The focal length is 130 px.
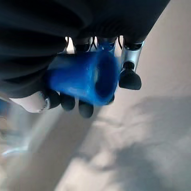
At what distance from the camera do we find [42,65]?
6.3 cm

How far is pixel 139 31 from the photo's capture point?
94mm

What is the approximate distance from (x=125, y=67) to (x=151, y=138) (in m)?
0.336

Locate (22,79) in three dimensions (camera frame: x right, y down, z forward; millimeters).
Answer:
(-37, -8, 63)

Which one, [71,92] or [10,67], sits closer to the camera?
[10,67]

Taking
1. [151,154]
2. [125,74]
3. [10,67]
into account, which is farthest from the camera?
[151,154]

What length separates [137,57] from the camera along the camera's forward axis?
13.9cm

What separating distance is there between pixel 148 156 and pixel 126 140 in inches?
2.91

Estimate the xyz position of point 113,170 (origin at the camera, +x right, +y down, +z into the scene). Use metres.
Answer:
(0.055, 0.234, 0.384)

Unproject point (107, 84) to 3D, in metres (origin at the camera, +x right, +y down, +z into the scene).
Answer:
(0.011, -0.010, 0.114)

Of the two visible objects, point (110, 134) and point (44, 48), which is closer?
point (44, 48)

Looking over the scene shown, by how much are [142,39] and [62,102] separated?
3.62 inches

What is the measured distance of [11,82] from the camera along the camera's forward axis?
0.199 feet

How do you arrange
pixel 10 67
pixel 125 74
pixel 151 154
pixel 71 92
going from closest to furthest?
pixel 10 67, pixel 71 92, pixel 125 74, pixel 151 154

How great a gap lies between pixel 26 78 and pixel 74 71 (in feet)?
0.111

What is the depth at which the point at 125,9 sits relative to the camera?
7.0cm

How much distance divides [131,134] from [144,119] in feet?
0.213

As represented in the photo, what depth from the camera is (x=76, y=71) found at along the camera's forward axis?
0.294ft

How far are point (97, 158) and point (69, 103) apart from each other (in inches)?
13.80

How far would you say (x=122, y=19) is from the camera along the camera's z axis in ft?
0.249

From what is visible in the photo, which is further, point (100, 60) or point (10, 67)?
point (100, 60)

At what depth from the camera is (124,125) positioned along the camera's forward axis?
0.434m

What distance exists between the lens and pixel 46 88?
9.3 cm
